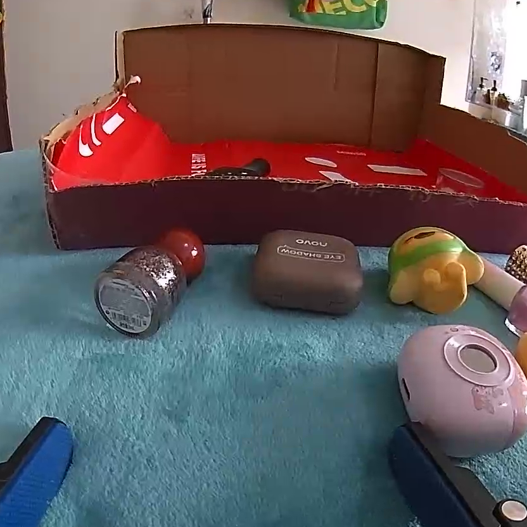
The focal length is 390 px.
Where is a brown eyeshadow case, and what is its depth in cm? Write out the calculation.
Location: (305, 278)
Endpoints: (252, 265), (363, 279)
Size in pixels = √((363 − 252)² + (279 − 265)²) = 112 px
Real size ≈ 4.7 cm
Distance = focal length × real size ÷ size in pixels = 390 × 4.7 ÷ 112 = 16.4 cm
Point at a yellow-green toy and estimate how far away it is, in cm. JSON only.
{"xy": [429, 275], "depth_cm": 14.7}
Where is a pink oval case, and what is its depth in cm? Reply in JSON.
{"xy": [466, 395], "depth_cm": 9.5}
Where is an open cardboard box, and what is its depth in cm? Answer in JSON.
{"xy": [295, 215], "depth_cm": 19.1}
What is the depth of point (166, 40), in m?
0.33
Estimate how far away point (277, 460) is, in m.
0.10
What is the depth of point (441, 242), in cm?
15.1
